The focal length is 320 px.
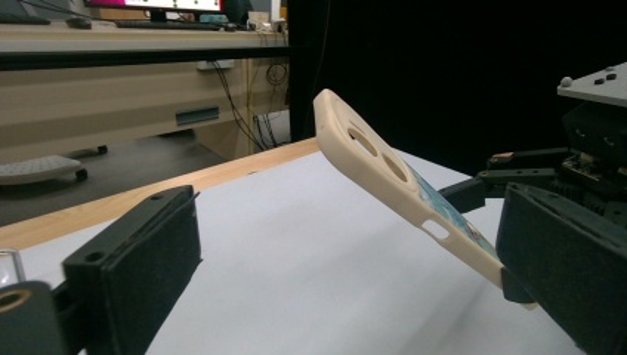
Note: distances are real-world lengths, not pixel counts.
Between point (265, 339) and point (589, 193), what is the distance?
247mm

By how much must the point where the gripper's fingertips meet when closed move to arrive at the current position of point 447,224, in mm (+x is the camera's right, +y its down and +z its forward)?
(55, 15, 43)

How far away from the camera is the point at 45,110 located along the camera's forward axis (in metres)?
1.121

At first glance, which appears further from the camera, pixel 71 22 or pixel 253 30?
pixel 253 30

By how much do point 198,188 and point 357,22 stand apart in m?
1.273

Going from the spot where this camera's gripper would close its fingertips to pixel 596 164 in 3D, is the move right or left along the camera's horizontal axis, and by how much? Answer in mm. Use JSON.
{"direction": "right", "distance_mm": 172}

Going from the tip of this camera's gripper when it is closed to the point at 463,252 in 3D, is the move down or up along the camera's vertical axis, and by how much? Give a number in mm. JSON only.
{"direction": "down", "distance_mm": 30}

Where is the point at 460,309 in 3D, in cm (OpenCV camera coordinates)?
(13.3, 12.1, 29.1)

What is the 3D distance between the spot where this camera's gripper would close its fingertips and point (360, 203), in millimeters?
331

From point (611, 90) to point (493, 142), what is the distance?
1.084m

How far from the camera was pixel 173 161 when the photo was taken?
190.6 cm

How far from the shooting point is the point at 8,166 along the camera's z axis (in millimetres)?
1487

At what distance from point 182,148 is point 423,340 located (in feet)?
6.822

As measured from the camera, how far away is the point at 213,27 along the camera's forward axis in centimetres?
154.3

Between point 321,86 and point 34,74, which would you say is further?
point 321,86

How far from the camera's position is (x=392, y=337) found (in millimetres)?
261

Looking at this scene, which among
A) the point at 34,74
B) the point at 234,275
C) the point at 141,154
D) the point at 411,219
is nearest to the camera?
the point at 411,219

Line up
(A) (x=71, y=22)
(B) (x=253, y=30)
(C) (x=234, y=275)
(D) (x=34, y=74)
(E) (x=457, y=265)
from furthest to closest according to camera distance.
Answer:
1. (B) (x=253, y=30)
2. (A) (x=71, y=22)
3. (D) (x=34, y=74)
4. (E) (x=457, y=265)
5. (C) (x=234, y=275)

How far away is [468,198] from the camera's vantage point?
0.249 metres

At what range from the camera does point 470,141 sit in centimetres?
122.0

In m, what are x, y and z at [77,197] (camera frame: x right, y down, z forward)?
(-1.131, 0.097, 1.518)

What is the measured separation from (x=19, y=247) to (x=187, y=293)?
0.220m

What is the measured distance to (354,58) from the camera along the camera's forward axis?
154.5cm

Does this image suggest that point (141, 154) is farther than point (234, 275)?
Yes

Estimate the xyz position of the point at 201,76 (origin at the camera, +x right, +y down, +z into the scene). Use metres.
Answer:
(-0.512, -0.459, 1.453)

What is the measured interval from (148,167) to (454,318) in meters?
1.887

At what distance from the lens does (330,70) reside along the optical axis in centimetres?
149.7
